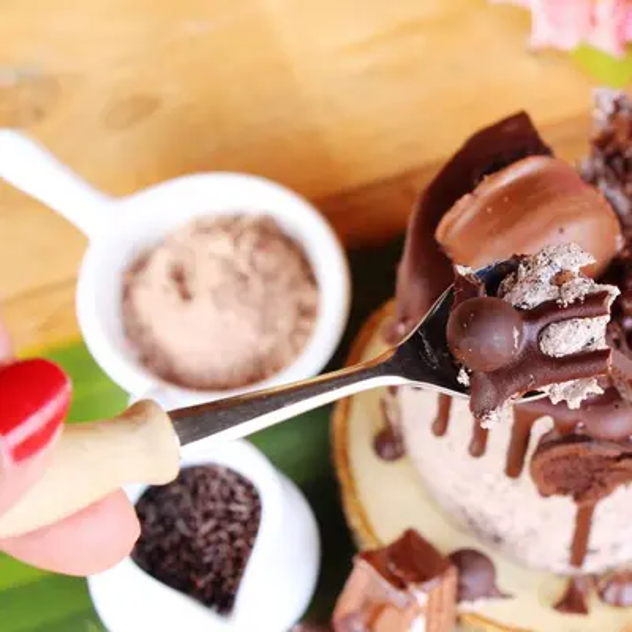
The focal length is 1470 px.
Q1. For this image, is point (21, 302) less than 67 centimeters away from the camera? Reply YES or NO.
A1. YES

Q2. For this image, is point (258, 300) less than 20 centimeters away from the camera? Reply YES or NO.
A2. NO

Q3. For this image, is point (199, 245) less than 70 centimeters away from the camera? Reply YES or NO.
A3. YES

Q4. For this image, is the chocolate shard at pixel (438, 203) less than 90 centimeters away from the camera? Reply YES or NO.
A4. YES

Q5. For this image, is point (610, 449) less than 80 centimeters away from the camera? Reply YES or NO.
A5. YES

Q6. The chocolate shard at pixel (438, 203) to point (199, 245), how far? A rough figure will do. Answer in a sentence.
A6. The vector from the chocolate shard at pixel (438, 203) to point (199, 245) has a length of 9 centimeters.

